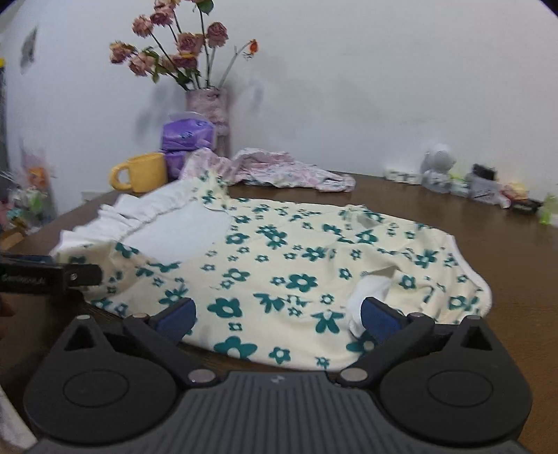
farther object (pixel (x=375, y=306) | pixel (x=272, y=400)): pixel (x=375, y=306)
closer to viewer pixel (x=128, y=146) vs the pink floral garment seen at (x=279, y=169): the pink floral garment seen at (x=279, y=169)
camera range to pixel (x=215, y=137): 62.6 cm
